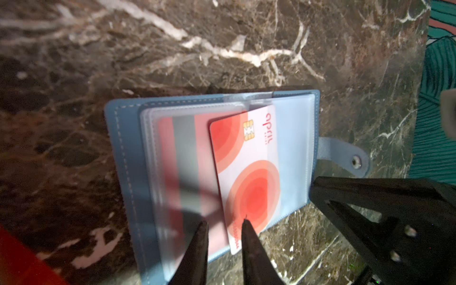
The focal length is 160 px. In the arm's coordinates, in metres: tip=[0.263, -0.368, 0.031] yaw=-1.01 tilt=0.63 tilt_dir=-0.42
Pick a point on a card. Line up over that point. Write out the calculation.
Card: pixel (244, 134)
Going straight down, the gripper lands at: (215, 223)
Gap right in the image ≈ 0.019 m
Gap up in the image ≈ 0.052 m
Image right, in the arm's axes = (cos(yaw), sin(yaw)) = (cos(-1.01), sin(-1.01)) = (0.532, -0.847)
Image up, in the arm's axes = (-sin(yaw), cos(yaw)) = (0.847, 0.532)
Move = gap right * image right + gap up * image up = 0.019 * (0.532, -0.847) + 0.052 * (0.847, 0.532) = (0.054, 0.012) m
Target = tip + move = (0.263, -0.368) + (0.054, 0.012) = (0.317, -0.356) m
Length of the move = sqrt(0.054^2 + 0.012^2) = 0.055 m
Lined up before the move (within 0.02 m)? 0.055 >= 0.02, so no
